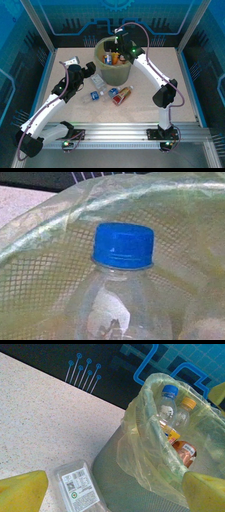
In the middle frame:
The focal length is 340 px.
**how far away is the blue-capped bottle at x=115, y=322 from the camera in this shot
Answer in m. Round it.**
Approximately 0.17 m.

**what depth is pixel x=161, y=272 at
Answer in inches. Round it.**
Approximately 9 in.

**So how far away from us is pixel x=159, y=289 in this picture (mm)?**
Approximately 247 mm.

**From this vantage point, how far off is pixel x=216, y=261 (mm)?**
Approximately 205 mm.

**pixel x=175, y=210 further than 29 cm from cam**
No.

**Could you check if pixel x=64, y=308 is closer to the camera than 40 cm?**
Yes.

